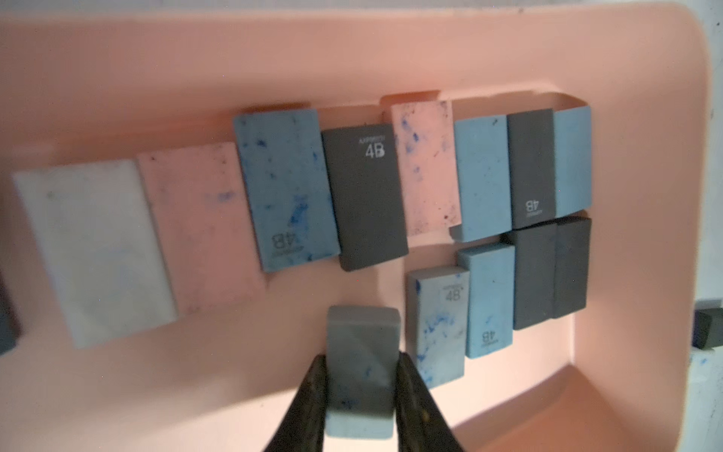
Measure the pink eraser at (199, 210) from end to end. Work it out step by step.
True size ≈ 4.4 cm
Opposite edges: (185, 148), (221, 304)
Size in pixels = √((221 - 185)² + (304 - 148)²) = 160 px
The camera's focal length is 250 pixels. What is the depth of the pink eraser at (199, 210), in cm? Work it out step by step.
Depth = focal length · true size / size in pixels = 250 · 4.4 / 160 = 6.9 cm
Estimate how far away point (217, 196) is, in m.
0.073
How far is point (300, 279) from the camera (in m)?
0.092
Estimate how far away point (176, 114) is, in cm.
6.9
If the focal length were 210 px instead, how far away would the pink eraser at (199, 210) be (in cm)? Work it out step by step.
Depth = focal length · true size / size in pixels = 210 · 4.4 / 160 = 5.8 cm
